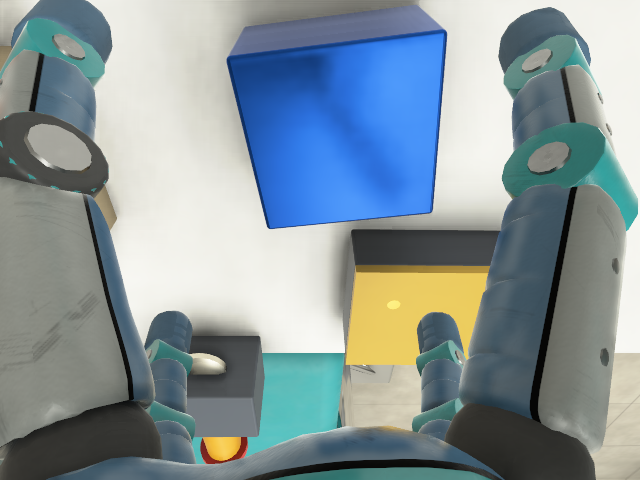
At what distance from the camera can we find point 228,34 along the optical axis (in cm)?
18.5

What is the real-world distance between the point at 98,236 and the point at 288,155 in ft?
0.396

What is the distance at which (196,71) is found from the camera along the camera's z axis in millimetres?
195

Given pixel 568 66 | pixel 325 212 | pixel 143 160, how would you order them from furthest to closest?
pixel 143 160
pixel 325 212
pixel 568 66

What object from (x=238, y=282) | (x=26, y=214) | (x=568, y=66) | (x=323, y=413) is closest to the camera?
(x=26, y=214)

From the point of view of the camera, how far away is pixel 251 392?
11.30 inches

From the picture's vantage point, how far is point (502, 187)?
241 mm

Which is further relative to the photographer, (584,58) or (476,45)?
(476,45)

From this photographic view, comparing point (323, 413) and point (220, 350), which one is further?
point (323, 413)

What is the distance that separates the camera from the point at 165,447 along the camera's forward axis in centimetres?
9.9

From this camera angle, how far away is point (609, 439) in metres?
2.367

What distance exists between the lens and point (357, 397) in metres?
2.018

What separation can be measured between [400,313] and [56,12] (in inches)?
8.60

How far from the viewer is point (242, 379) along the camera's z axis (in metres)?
0.295

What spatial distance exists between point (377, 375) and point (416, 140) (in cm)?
179.5

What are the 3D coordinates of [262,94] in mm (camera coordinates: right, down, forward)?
(-22, -55, 153)

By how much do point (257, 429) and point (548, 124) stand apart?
0.312 m

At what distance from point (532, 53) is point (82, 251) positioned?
0.286ft

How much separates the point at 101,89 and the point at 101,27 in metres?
0.133

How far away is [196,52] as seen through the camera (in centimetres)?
19.0

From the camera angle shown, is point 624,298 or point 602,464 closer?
point 624,298

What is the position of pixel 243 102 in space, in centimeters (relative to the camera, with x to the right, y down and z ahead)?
(-2.9, -5.3, 15.5)

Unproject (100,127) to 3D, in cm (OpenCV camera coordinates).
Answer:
(-11.6, -5.9, 21.3)
